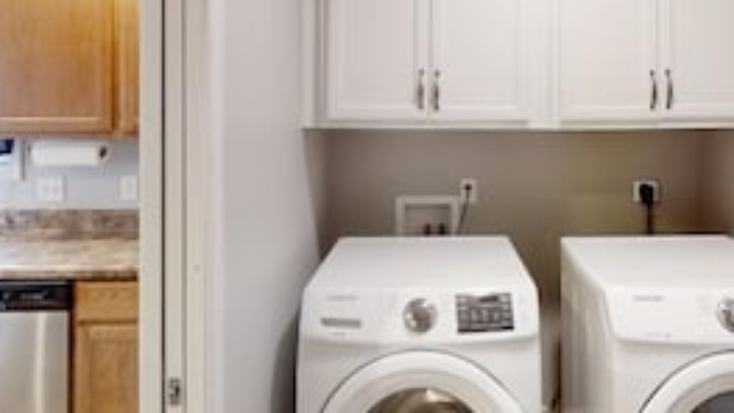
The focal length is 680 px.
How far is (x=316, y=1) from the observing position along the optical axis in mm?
2267

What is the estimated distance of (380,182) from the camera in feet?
9.47

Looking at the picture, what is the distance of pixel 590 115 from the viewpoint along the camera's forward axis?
2.29 metres

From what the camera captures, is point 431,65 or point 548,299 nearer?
point 431,65

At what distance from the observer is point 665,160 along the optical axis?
2796 millimetres

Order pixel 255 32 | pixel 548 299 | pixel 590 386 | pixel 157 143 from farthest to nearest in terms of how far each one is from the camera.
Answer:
pixel 548 299
pixel 590 386
pixel 255 32
pixel 157 143

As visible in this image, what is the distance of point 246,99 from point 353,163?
1284mm

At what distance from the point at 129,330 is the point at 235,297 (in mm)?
1277

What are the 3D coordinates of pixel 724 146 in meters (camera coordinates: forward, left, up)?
(2.57, -1.45, 0.24)

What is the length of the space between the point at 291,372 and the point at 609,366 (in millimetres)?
935

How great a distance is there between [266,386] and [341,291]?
0.30 metres

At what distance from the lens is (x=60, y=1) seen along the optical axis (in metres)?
2.86

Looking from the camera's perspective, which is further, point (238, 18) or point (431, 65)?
point (431, 65)

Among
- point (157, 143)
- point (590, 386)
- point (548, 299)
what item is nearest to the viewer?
point (157, 143)

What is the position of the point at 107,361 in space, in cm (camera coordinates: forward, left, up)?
(274, 92, -53)

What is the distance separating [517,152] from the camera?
9.24 feet

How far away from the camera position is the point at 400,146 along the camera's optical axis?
2851mm

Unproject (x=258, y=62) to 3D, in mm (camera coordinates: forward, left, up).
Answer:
(1721, 264, 374)

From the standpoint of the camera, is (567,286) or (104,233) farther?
(104,233)

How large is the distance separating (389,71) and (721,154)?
1.42 metres

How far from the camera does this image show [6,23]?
2892 millimetres

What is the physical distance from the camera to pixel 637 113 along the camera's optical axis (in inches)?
89.1

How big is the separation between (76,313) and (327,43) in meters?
1.36
